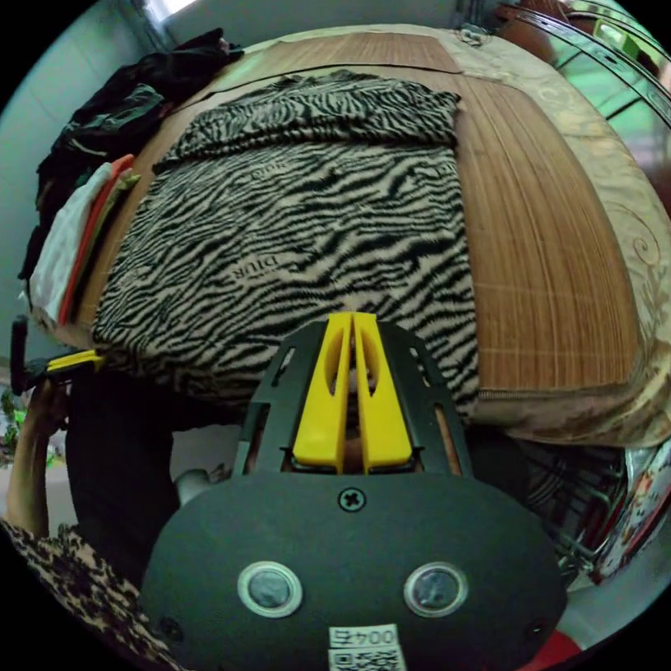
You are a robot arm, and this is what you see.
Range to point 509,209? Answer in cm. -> 20 centimeters
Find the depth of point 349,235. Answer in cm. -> 22 centimeters
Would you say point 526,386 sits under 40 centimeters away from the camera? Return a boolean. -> true
